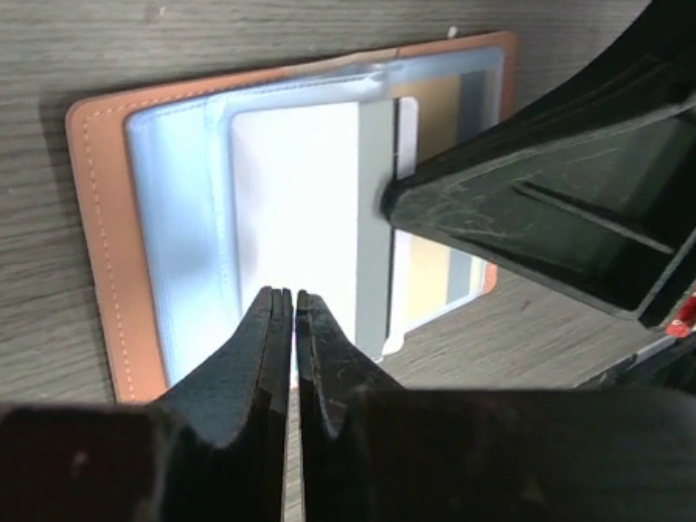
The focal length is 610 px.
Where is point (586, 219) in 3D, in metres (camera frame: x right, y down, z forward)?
(0.070, -0.012, 0.185)

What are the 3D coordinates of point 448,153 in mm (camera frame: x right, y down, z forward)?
(30, -33, 184)

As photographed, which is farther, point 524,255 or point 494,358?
point 494,358

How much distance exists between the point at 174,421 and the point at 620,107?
0.528ft

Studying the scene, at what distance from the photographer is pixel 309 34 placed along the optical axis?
0.168m

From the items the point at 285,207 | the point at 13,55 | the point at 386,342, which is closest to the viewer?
the point at 13,55

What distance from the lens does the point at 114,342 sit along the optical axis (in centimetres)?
15.7

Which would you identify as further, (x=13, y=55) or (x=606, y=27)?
(x=606, y=27)

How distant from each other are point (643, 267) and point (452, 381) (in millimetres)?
112

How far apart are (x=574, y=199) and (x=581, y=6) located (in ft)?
0.348

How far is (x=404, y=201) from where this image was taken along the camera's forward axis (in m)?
0.184

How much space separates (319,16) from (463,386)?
18.4cm

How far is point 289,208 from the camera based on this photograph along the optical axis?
0.174 meters

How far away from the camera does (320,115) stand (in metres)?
0.171

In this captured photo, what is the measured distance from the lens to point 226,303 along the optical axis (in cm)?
17.2

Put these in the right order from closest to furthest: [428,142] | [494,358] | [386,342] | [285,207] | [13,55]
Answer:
[13,55] < [285,207] < [428,142] < [386,342] < [494,358]

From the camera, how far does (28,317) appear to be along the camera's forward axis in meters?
0.144

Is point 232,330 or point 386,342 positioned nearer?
point 232,330

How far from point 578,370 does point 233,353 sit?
0.983 ft

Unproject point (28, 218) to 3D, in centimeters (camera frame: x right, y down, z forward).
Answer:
(-7.4, -1.0, 13.7)

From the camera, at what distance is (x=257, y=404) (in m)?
0.078

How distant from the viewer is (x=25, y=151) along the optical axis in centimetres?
13.1

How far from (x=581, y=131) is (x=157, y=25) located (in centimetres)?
11.3
